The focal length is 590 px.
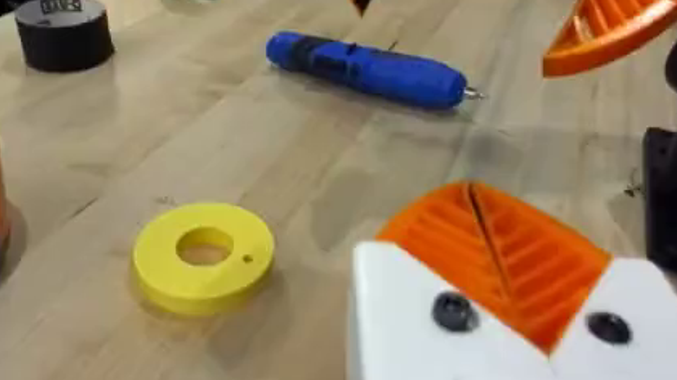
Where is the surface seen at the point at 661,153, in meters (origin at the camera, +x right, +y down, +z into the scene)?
(0.283, -0.032, 0.519)

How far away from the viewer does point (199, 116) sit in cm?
52.6

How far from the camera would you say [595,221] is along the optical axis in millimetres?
458

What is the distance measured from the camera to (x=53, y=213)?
0.408 m

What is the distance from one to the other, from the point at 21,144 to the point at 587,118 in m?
0.520

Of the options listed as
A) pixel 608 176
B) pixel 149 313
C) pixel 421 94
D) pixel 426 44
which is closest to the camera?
pixel 149 313

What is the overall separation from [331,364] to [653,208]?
0.944ft

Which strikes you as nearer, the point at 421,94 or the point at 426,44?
the point at 421,94

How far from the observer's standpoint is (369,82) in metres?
0.567

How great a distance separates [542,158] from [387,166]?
144mm

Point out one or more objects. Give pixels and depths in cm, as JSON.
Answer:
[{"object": "screwdriver", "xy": [365, 70], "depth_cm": 56.3}]

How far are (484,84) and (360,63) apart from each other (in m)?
0.152

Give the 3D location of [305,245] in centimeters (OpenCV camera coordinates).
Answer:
(-2.3, 3.8, 40.7)

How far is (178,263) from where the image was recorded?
361 millimetres

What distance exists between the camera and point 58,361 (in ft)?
1.038

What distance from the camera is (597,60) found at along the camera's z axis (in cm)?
23.8

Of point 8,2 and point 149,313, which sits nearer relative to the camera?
point 149,313

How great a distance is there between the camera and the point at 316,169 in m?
0.479
